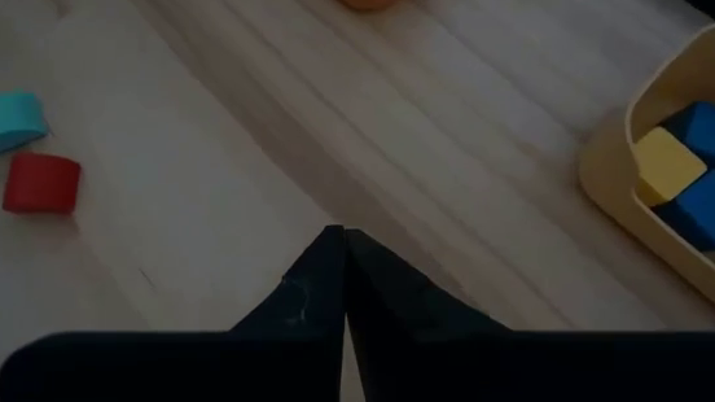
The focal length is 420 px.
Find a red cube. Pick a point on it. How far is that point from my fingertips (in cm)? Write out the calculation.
Where the fingertips would meet: at (347, 242), depth ≈ 10.9 cm
Red cube: at (42, 180), depth ≈ 23.7 cm
Forward = object depth - fingertip depth = 23.7 - 10.9 = 12.8 cm
Right of the fingertips ≈ -16.0 cm
Down from the fingertips ≈ -1.3 cm
Total distance = √(forward² + right² + down²) = √(12.8² + (-16.0)² + (-1.3)²) = 20.5 cm
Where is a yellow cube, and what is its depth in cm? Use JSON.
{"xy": [670, 166], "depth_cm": 21.1}
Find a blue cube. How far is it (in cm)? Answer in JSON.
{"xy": [693, 123], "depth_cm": 21.9}
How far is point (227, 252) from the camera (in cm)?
23.9
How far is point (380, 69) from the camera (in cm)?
27.3
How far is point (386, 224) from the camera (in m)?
0.240
